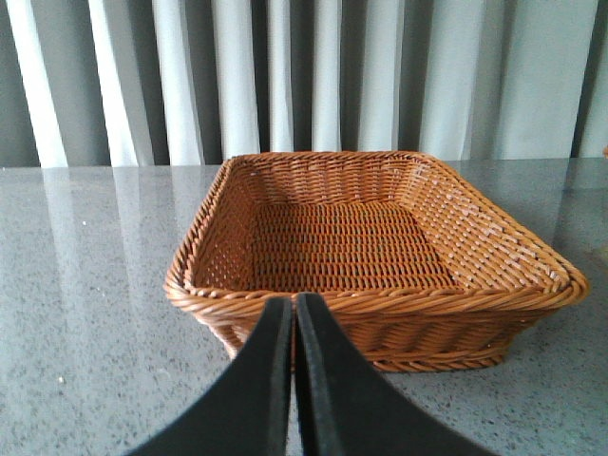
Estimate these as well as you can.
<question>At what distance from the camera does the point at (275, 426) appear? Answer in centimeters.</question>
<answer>6.5 centimeters</answer>
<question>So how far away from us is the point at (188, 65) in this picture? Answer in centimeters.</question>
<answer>72.3 centimeters</answer>
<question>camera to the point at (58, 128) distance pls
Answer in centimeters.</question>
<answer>73.6 centimeters</answer>
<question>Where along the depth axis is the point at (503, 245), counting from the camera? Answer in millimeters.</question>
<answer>344 millimeters</answer>
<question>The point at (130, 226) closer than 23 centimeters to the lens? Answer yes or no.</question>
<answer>no</answer>
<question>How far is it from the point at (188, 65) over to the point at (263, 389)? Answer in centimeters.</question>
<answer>71.8 centimeters</answer>
